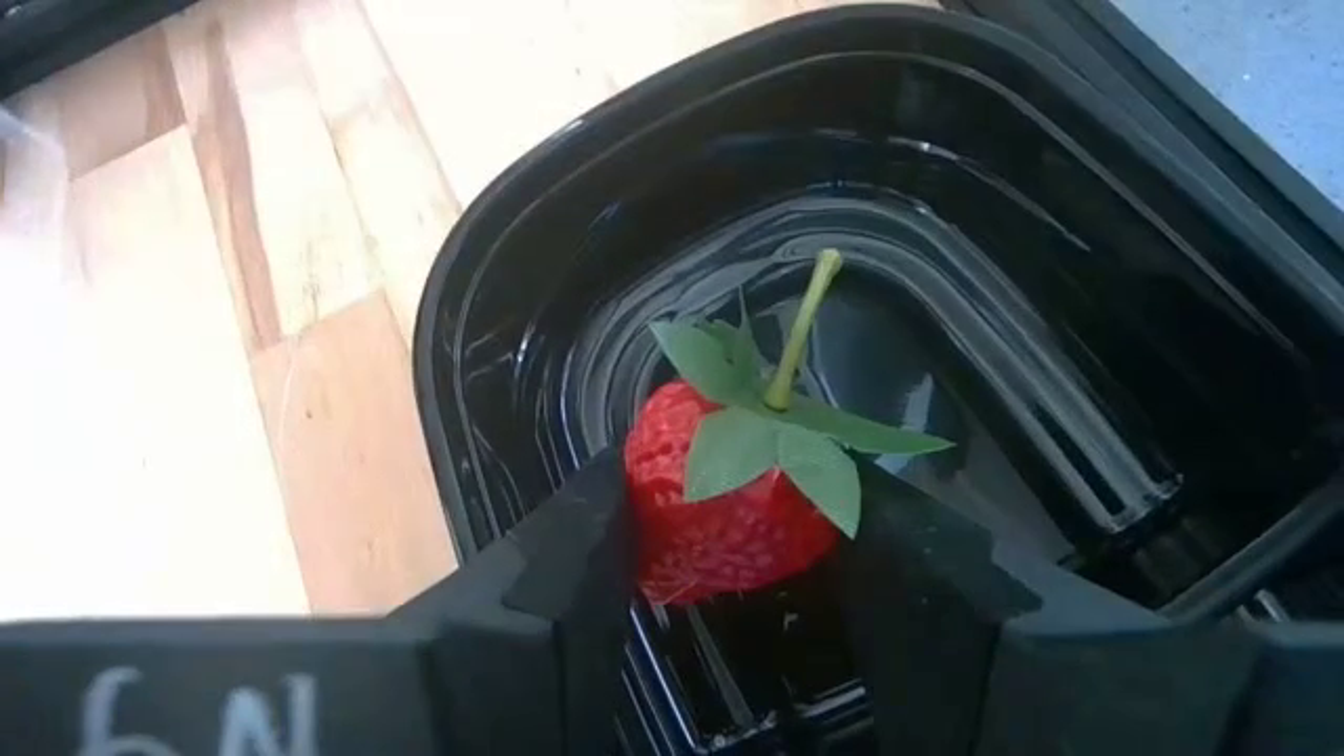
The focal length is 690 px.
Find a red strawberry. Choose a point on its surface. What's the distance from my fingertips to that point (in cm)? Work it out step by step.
Where the fingertips would meet: pixel (739, 496), depth: about 10.9 cm
Red strawberry: pixel (729, 542), depth: about 9.5 cm
Ahead = object depth - fingertip depth = 9.5 - 10.9 = -1.4 cm
Right of the fingertips: about -0.3 cm
Down from the fingertips: about 0.4 cm
Straight-line distance = sqrt(ahead^2 + right^2 + down^2) = sqrt((-1.4)^2 + (-0.3)^2 + 0.4^2) = 1.5 cm
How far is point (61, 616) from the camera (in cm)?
18.0
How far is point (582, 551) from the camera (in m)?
0.071
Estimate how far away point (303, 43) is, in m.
0.235
